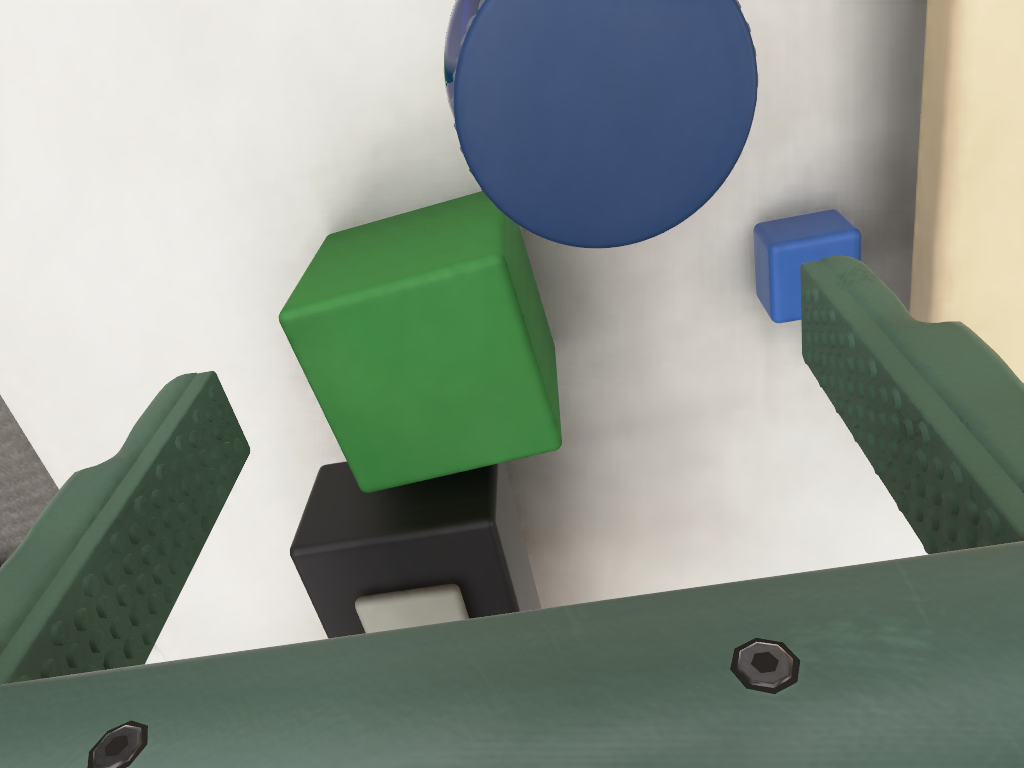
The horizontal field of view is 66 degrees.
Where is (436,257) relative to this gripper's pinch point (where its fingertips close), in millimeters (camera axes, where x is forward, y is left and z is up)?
(14, 15, 23)

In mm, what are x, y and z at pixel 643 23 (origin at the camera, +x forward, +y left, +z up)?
(108, -18, 49)

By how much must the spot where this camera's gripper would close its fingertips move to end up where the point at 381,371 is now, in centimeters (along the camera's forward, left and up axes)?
(1.9, 2.7, -0.1)

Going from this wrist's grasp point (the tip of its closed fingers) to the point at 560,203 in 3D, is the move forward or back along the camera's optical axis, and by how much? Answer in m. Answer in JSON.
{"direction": "back", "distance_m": 0.031}

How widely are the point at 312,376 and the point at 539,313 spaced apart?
6.1 centimetres

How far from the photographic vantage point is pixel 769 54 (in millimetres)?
185

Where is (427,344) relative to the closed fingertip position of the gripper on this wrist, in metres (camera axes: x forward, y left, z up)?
(0.015, 0.017, 0.004)

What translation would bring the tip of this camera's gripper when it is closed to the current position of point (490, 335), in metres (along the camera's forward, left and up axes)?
(0.014, 0.003, 0.006)

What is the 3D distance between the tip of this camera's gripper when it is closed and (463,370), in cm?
2.1

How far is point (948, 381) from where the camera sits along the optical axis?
10.2 cm

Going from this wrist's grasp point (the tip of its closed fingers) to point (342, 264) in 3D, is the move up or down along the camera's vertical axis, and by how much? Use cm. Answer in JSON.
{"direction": "up", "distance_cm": 2.3}

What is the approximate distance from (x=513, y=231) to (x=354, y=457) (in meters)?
0.07

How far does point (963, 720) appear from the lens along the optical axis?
2.00 inches

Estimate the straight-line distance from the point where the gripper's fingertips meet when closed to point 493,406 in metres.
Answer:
0.03

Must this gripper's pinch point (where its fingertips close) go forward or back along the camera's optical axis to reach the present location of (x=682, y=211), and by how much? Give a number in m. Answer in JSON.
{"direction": "back", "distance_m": 0.031}

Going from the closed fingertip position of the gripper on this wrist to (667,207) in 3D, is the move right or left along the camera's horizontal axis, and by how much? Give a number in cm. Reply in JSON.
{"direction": "right", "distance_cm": 2.5}

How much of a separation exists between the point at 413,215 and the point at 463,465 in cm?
6.4

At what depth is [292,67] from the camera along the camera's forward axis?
18.7 cm

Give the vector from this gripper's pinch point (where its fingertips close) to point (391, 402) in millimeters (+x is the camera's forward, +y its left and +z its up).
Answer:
(23, 26, -8)

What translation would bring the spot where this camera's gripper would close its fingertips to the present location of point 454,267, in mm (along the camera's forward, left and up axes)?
(7, 11, 19)
